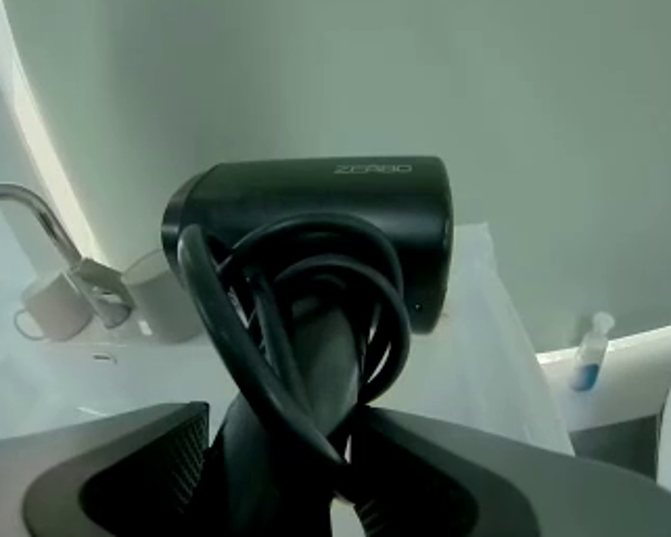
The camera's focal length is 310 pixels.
Query: How far is the hair dryer near column 314, row 235 from me, looking through this camera?
Result: 0.111 m
Query: How far would I have to move to get from point column 285, row 5 to the hair dryer near column 314, row 235 in a straight line?
Result: 0.400 m
Query: I'd like to know the distance between point column 80, row 437 and point column 281, row 120.
Result: 0.441 m
Query: I'd like to know the distance between point column 322, row 454 and point column 264, row 151.
Result: 0.439 m
Query: Which sits further from the lens, point column 281, row 120 or point column 322, row 454?
Result: Point column 281, row 120
